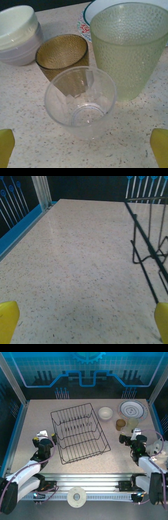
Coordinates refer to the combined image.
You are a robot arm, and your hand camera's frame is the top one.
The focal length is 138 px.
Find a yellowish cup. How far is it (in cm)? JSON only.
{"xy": [131, 49], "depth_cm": 11.7}
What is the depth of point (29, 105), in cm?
23.7
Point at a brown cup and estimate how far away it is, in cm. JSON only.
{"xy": [62, 57], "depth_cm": 22.0}
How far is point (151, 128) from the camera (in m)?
0.179
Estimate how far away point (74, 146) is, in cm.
18.3
